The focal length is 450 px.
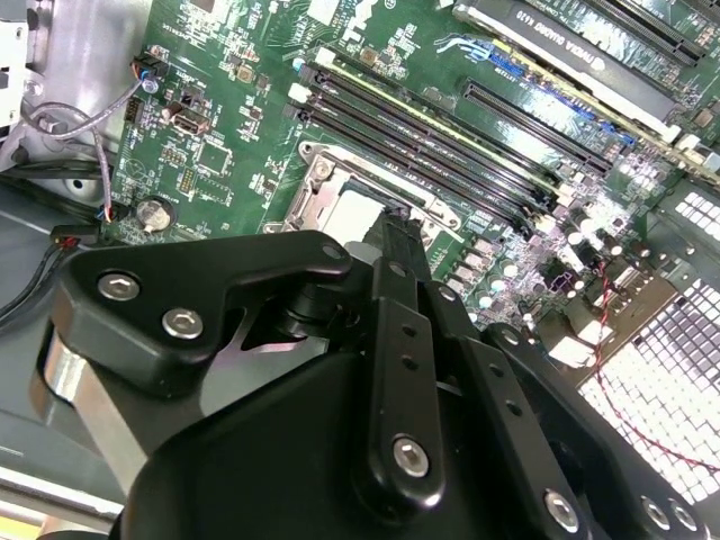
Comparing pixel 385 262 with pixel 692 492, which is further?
pixel 692 492

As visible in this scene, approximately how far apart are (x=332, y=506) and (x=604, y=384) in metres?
0.256

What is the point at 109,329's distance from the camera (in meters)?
0.067

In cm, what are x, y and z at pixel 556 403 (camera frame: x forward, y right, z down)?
(10.0, 4.5, 3.1)

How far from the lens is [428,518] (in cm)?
6.4

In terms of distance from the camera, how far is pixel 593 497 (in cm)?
8.4

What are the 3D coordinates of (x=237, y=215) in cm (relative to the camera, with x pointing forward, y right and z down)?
(26.8, -7.3, -3.1)

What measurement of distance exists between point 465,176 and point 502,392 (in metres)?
0.178

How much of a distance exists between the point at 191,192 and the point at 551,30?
8.00 inches

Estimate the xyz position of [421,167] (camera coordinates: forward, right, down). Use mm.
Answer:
(243, 34, -55)

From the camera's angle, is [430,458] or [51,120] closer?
[430,458]

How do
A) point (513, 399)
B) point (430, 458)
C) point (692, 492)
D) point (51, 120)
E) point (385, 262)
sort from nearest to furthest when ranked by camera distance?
point (430, 458), point (513, 399), point (385, 262), point (692, 492), point (51, 120)

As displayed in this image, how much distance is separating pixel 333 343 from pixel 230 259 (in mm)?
34

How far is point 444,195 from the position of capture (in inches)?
10.00

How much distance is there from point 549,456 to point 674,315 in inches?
8.37

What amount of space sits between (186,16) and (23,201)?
6.54 inches

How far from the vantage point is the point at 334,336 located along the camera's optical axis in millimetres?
111

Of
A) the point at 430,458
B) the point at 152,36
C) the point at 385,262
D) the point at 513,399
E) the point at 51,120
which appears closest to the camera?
the point at 430,458

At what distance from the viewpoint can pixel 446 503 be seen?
68mm

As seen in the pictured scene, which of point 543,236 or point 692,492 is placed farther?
point 543,236

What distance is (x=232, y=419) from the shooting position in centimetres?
6.6

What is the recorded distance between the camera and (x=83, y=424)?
3.04 inches

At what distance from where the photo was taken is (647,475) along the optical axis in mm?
85
